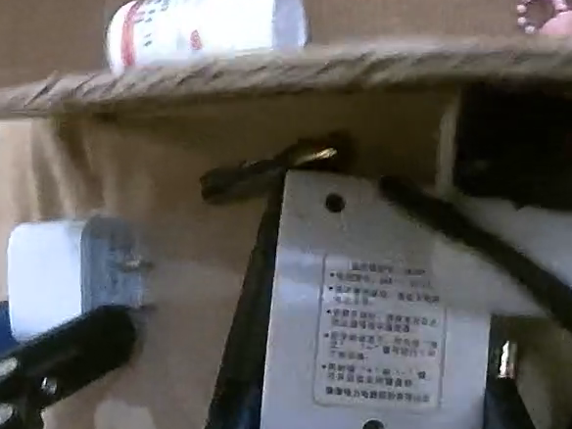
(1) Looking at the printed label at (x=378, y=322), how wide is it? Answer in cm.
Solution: 2.3
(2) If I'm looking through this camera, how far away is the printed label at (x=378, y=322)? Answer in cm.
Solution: 10.7
